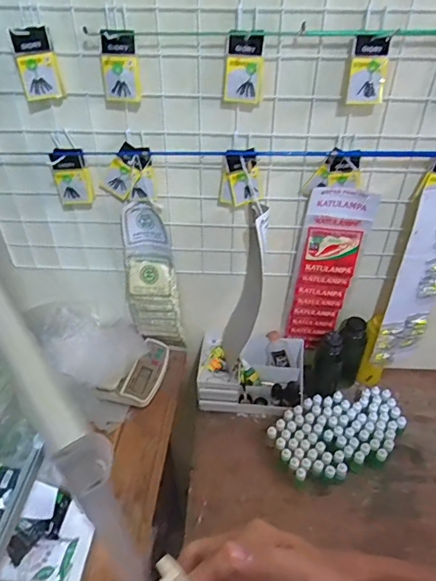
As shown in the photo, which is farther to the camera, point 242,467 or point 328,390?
point 328,390

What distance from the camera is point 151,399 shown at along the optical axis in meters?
0.924

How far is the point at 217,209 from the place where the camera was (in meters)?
0.836

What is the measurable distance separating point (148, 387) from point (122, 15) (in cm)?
64.7

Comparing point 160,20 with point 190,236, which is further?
point 190,236

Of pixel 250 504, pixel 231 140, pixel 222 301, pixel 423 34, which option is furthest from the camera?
pixel 222 301

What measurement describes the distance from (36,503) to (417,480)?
2.250 ft

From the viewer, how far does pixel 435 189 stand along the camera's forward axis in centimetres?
74.8

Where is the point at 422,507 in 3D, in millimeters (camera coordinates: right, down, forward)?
(377, 401, 855)

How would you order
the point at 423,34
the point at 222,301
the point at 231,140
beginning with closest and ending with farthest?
the point at 423,34, the point at 231,140, the point at 222,301

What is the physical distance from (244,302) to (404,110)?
428 mm

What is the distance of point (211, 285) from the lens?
94.7 cm

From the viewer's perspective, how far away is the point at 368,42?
2.044ft

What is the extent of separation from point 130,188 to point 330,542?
0.714 m

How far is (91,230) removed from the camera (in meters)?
0.868

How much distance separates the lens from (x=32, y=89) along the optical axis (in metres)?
0.676

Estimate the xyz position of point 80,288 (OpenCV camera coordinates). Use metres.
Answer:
(-0.287, -0.005, 0.964)

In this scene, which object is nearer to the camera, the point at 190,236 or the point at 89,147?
the point at 89,147

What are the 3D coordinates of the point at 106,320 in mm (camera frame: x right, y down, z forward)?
(-243, 65, 1009)

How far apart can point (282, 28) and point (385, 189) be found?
1.129 feet

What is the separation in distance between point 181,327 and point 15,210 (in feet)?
1.315

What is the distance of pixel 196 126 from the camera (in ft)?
2.425

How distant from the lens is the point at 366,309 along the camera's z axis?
96.3 cm
